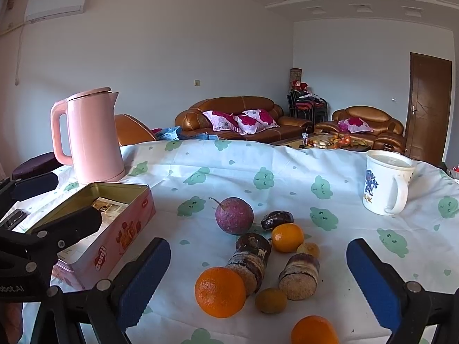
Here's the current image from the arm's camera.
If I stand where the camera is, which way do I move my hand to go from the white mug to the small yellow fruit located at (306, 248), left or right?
left

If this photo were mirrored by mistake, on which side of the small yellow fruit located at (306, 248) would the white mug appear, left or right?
left

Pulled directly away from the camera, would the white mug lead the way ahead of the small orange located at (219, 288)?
yes

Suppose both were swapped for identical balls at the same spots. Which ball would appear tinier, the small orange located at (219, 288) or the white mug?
the white mug

